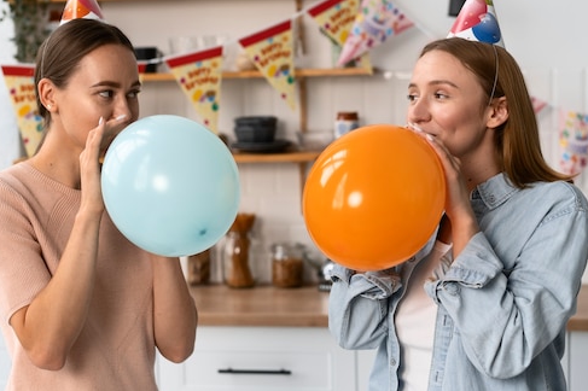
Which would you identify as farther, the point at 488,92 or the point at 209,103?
the point at 209,103

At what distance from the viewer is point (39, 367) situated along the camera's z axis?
1.37 meters

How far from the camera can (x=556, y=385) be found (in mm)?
1475

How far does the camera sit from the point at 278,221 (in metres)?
3.22

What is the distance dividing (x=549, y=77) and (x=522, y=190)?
1715 mm

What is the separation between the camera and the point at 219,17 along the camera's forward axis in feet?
10.5

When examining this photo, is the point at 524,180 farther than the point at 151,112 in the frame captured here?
No

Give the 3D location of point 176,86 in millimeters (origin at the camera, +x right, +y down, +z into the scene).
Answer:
(-432, -403, 3226)

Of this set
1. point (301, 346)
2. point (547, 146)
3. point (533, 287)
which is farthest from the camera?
point (547, 146)

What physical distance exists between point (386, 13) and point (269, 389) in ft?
4.41

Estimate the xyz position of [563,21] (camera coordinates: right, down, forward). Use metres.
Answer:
(0.93, -0.60, 3.05)

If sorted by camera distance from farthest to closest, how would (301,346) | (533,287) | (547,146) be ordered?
1. (547,146)
2. (301,346)
3. (533,287)

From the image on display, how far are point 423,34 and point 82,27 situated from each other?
1.86m

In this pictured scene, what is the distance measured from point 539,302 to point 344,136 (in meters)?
0.39

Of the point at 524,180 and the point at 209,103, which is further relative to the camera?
the point at 209,103

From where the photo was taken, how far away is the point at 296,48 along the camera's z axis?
10.3 feet

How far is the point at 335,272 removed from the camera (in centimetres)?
156

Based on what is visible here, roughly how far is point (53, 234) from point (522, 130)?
2.62ft

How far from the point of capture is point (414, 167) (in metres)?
1.31

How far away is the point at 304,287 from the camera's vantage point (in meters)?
3.08

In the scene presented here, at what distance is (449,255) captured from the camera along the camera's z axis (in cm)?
152

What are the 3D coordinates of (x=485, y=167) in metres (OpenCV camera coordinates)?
(0.33, -0.05, 1.52)

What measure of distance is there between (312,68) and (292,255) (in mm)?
683
